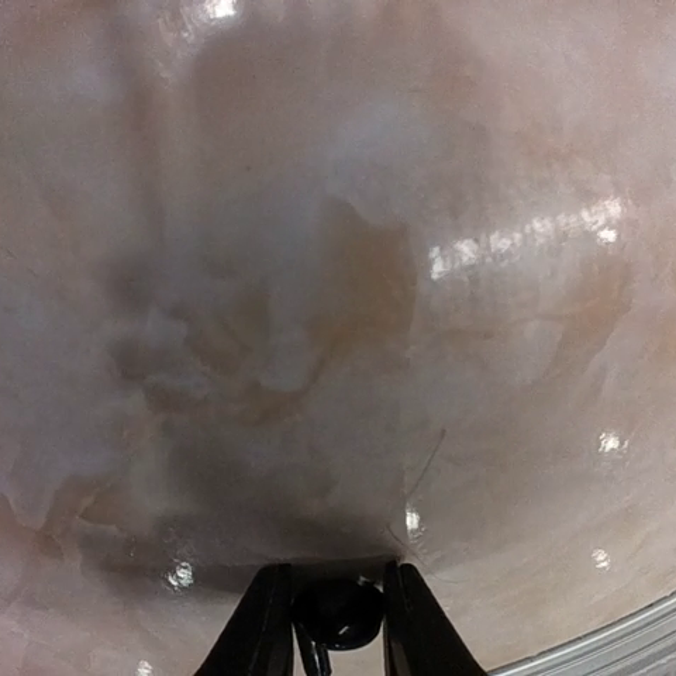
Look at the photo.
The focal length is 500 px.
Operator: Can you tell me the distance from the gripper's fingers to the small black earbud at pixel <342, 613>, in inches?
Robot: I'd put it at 0.3 inches.
